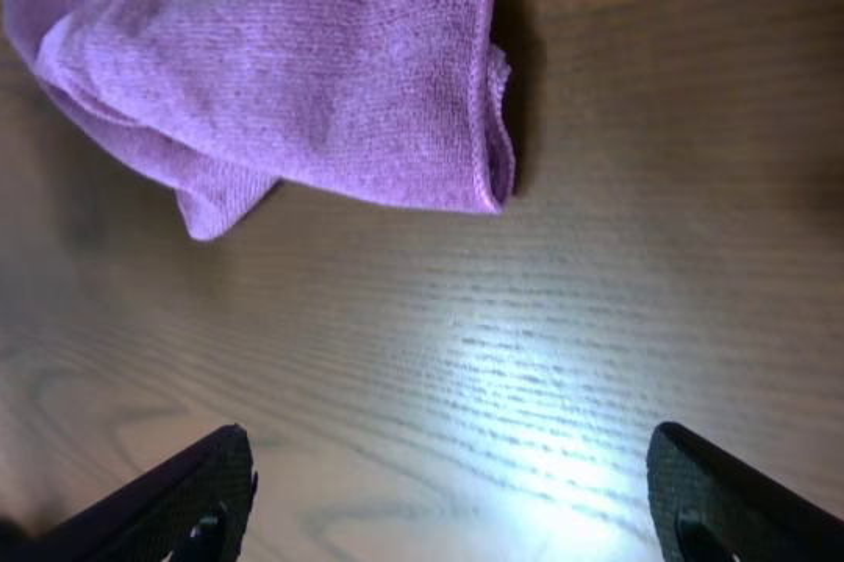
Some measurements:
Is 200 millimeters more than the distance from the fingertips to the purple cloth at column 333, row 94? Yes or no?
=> yes
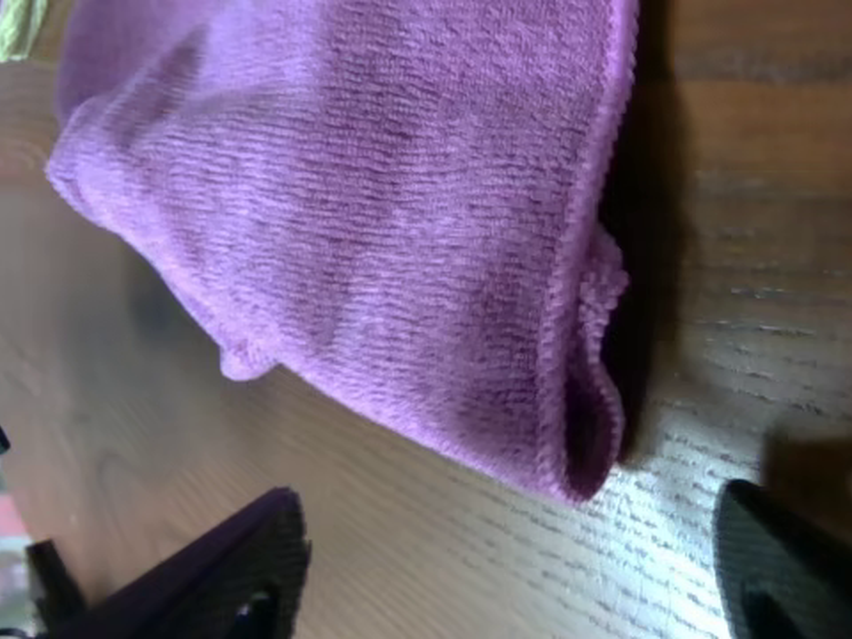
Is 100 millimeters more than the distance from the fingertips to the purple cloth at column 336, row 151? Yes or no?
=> yes
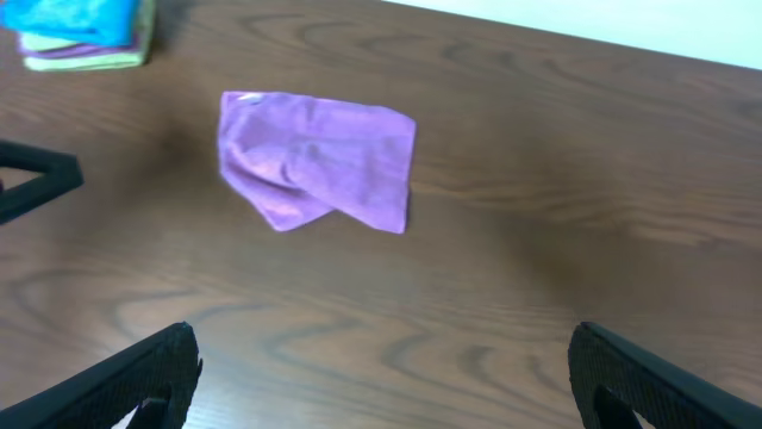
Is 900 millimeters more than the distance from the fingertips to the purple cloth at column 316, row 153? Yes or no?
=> yes
